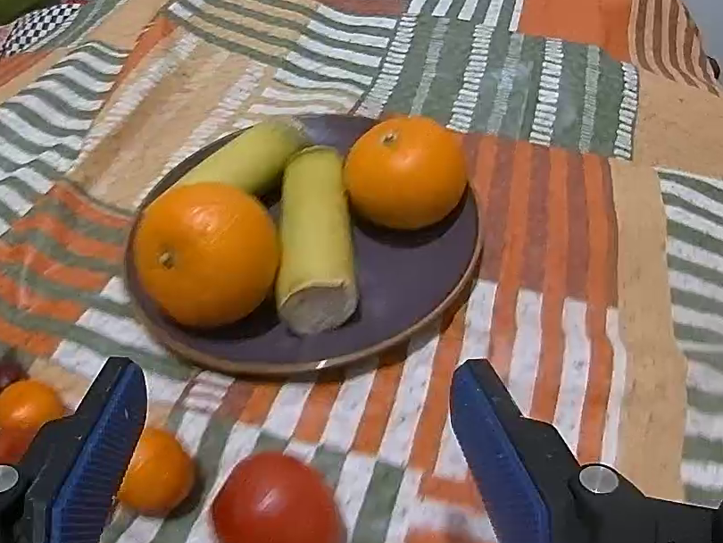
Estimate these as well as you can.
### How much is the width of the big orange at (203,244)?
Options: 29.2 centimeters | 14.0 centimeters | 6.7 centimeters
6.7 centimeters

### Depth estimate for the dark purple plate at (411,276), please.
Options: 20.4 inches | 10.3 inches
10.3 inches

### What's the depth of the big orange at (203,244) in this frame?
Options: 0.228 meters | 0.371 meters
0.228 meters

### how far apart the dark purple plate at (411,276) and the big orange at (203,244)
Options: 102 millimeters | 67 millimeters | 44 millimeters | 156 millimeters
102 millimeters

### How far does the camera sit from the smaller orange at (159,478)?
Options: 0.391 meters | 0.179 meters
0.179 meters

